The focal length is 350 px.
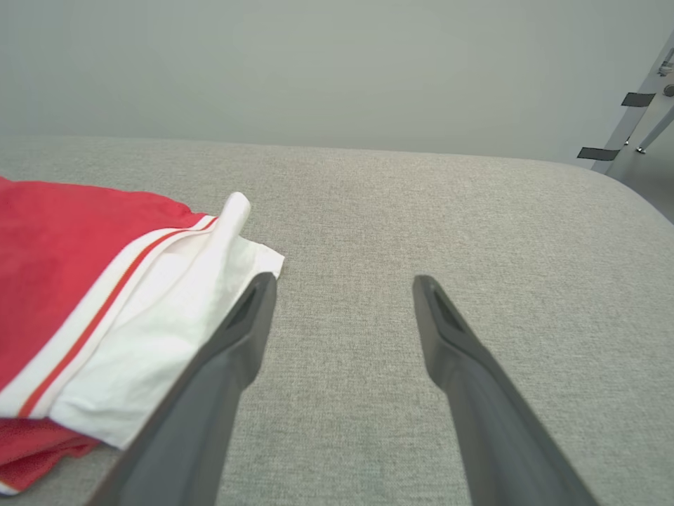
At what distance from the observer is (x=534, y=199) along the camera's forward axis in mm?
315

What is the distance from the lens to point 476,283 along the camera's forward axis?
0.748 feet

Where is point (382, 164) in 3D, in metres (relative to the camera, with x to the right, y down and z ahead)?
(0.047, -0.091, 0.355)

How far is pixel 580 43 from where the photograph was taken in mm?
456

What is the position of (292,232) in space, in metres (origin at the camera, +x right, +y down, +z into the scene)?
(-0.032, -0.015, 0.251)

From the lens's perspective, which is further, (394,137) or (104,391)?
(394,137)

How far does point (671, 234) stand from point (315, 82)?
46.1 centimetres

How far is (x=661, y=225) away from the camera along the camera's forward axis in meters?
0.312

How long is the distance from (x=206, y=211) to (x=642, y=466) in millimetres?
296

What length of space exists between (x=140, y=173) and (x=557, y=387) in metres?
0.343

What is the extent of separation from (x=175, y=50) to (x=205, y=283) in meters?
0.487

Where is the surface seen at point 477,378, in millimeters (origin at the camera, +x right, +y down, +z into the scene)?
(29, 26, 71)

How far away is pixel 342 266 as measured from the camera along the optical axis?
0.230 metres

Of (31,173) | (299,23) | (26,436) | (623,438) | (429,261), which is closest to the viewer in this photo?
(26,436)

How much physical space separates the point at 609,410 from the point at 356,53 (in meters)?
0.490

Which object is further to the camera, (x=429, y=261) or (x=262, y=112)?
(x=262, y=112)

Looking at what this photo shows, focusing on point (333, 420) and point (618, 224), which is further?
point (618, 224)

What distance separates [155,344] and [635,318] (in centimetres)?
28.0

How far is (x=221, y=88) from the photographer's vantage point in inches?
20.78

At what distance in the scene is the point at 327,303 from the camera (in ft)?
0.678

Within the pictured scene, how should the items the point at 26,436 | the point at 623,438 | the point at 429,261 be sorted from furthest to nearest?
the point at 429,261 → the point at 623,438 → the point at 26,436

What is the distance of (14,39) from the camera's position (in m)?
0.490

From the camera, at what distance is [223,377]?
7.2cm
